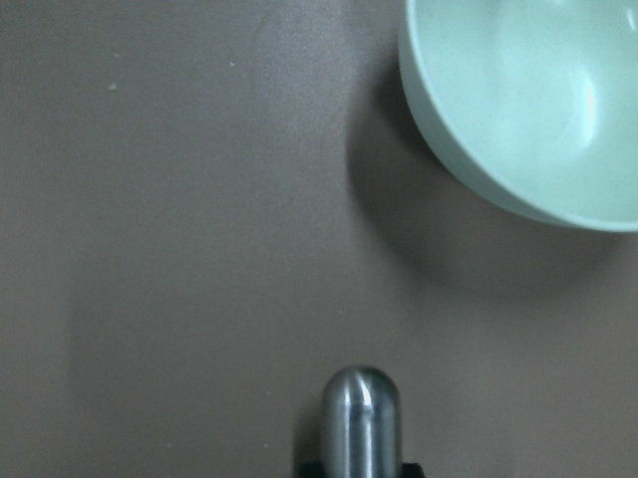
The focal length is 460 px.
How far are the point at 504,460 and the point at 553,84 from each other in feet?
0.525

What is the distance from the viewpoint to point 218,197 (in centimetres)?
18.0

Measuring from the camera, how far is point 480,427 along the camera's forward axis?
0.185 metres

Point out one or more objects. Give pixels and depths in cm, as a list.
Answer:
- pale green bowl (527, 99): 19.8 cm
- steel muddler (362, 418): 12.6 cm

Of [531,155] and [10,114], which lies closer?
[10,114]

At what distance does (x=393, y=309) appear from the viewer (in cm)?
18.5

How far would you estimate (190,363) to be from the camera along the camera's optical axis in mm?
172

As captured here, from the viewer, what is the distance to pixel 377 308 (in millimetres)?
184

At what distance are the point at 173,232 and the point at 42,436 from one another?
0.281ft

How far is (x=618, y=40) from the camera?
19.5 centimetres

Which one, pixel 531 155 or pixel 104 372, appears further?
pixel 531 155

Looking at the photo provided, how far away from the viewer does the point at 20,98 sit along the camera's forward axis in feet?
0.572

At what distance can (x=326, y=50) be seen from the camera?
193 millimetres

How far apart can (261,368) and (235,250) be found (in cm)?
4.6

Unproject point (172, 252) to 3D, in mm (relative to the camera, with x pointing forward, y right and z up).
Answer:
(176, -56, -6)

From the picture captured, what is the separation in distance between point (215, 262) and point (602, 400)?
6.72 inches

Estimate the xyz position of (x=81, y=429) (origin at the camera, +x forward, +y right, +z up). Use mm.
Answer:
(165, -86, -69)
